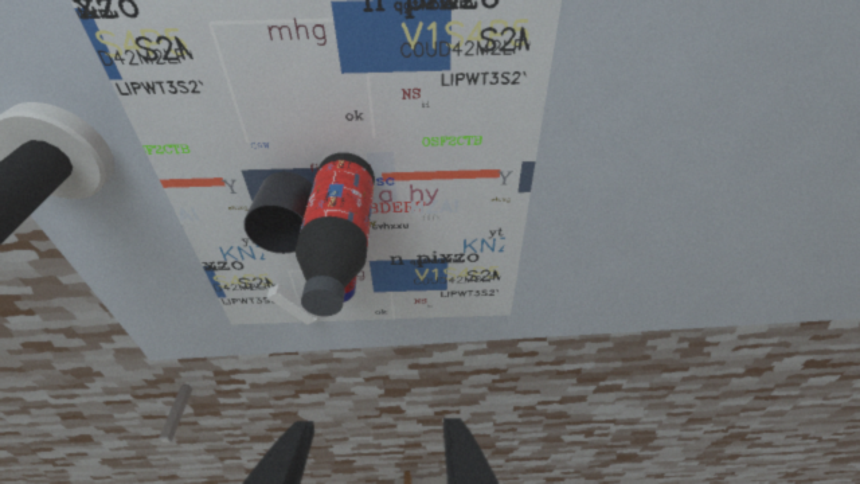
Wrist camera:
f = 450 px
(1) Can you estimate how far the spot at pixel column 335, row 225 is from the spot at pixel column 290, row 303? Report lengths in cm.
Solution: 23.7 cm
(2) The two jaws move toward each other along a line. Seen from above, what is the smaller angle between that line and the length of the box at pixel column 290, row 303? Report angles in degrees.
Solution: 54°
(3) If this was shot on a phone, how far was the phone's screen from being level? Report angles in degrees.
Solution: 42°
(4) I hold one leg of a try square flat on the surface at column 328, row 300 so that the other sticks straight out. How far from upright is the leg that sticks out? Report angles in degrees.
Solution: 1°
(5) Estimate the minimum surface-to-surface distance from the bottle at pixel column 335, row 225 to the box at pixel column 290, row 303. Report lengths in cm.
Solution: 15.2 cm
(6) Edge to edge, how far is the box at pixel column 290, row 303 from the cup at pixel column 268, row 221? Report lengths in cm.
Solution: 10.7 cm
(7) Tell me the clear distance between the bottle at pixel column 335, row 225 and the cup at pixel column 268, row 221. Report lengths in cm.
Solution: 0.5 cm
